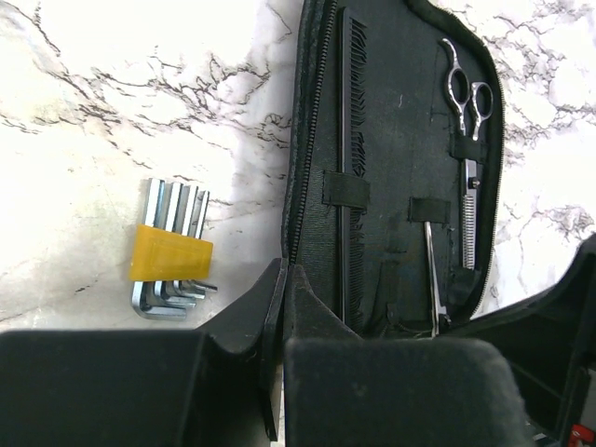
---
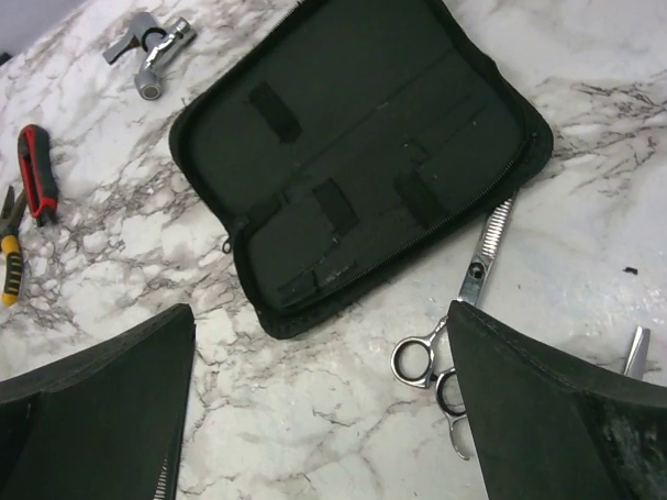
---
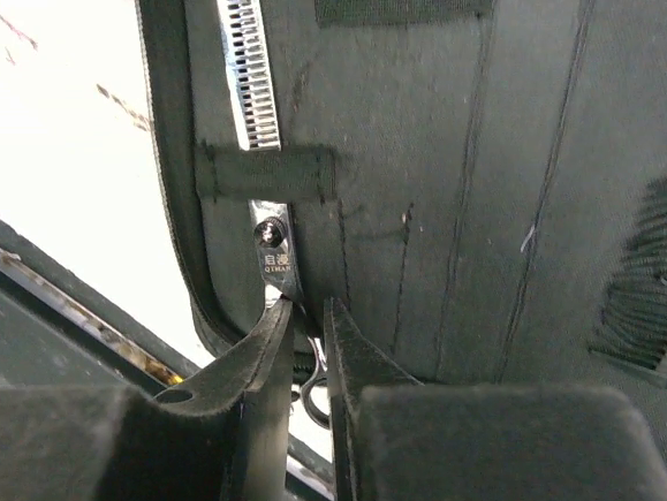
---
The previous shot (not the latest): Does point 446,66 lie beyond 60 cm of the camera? no
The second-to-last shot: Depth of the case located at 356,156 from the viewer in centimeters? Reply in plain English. 28.9 cm.
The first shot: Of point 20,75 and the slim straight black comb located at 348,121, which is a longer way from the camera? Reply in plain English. I think the slim straight black comb located at 348,121.
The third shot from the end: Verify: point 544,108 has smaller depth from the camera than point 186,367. no
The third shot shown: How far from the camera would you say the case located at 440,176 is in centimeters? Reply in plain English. I'd say 12.8 cm.
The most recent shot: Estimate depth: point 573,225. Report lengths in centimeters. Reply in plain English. Its depth is about 12.2 cm.
